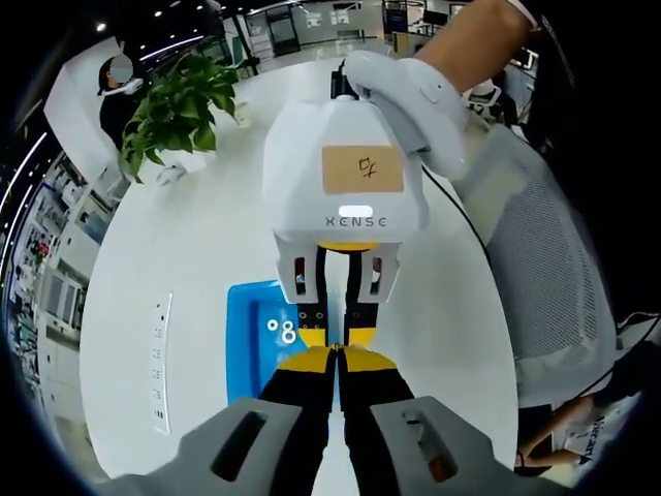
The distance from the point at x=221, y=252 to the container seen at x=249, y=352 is 194 mm.
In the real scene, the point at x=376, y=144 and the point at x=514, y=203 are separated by 390 mm, point to point.
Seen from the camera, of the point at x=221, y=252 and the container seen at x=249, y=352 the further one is the point at x=221, y=252.
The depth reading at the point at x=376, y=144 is 64 mm.
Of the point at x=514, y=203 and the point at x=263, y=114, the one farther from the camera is the point at x=263, y=114.
